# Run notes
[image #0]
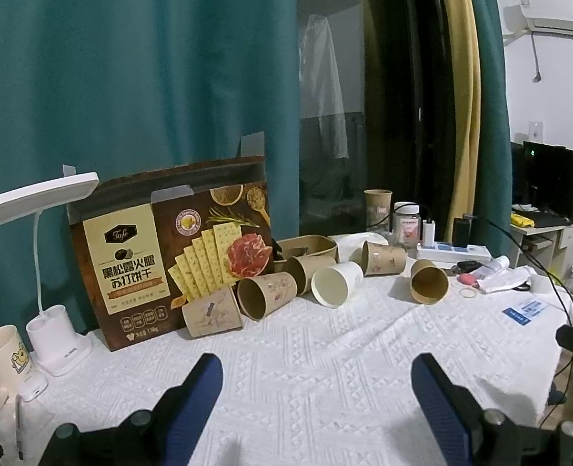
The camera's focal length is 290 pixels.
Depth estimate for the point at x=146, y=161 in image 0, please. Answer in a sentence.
That's 0.490 metres.

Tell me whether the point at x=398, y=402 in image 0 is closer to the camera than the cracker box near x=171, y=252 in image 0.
yep

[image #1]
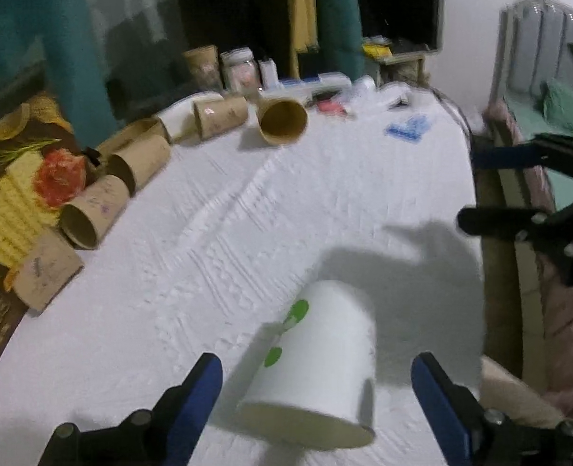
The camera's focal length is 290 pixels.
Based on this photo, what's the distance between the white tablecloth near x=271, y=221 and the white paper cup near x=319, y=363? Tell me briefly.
About 0.194 metres, straight-line.

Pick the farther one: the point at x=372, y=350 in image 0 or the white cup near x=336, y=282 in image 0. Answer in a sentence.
The white cup near x=336, y=282 in image 0, it's more distant.

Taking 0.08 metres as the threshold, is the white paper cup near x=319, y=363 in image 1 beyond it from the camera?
yep

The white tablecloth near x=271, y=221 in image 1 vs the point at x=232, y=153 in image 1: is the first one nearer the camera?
yep

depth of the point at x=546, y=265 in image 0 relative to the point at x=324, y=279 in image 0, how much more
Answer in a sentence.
The point at x=546, y=265 in image 0 sits 0.661 metres further back.

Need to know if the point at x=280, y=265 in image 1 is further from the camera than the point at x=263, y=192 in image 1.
nope

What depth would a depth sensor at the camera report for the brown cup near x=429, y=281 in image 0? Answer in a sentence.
The depth is 0.486 metres.

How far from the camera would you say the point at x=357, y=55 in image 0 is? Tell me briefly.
Maybe 1.262 metres.

